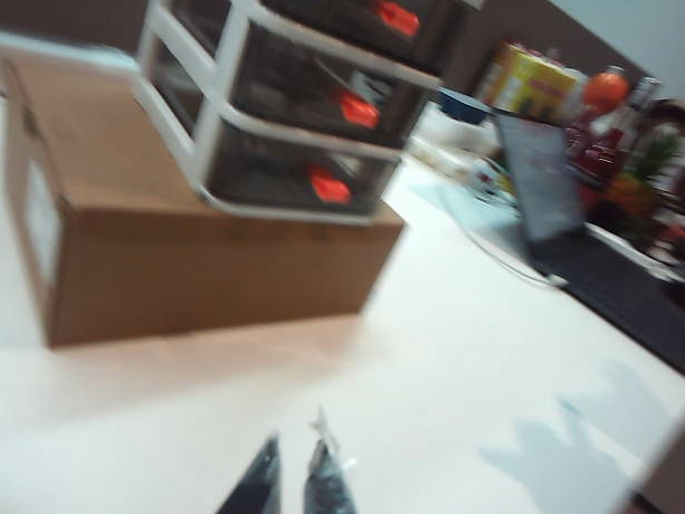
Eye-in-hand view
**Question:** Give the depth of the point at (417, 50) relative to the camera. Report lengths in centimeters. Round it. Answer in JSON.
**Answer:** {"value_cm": 30}

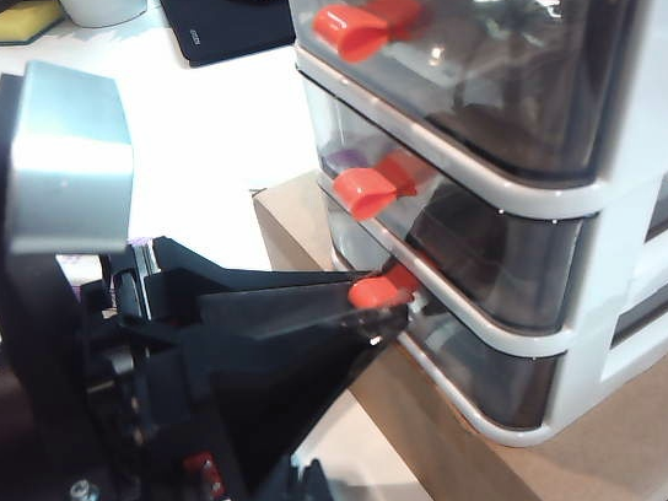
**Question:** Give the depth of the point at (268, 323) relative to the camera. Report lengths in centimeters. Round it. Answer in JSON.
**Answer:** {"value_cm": 20}

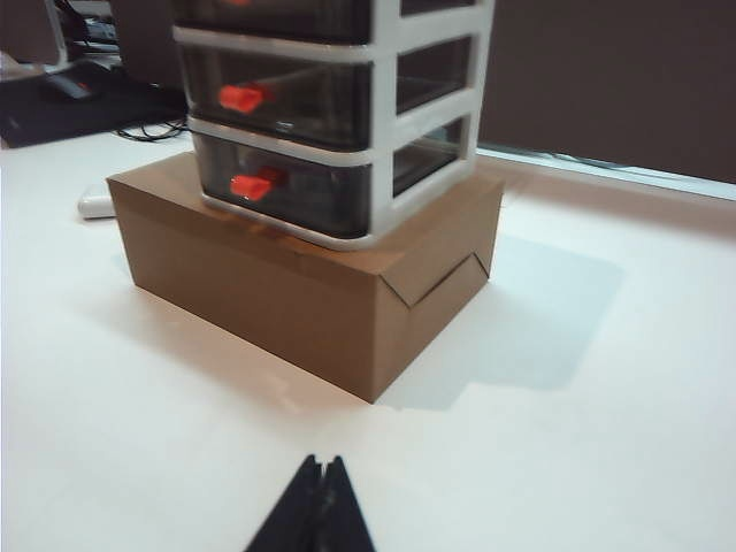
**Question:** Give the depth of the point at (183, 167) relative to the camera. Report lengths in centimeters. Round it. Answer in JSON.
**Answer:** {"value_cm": 40}

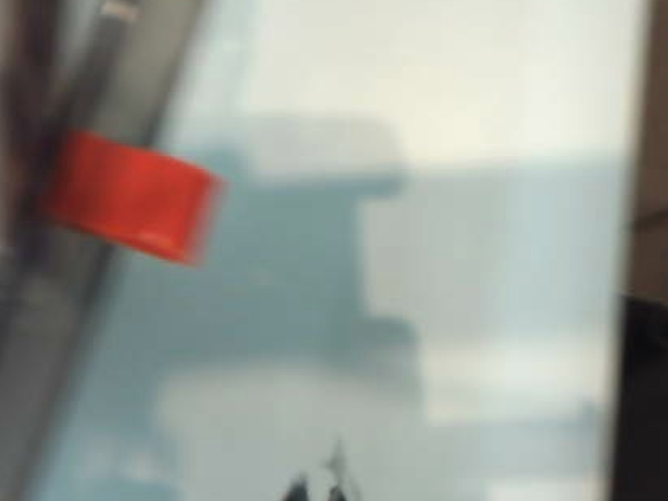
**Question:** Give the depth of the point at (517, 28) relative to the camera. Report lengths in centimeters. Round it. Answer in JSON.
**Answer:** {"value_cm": 27}

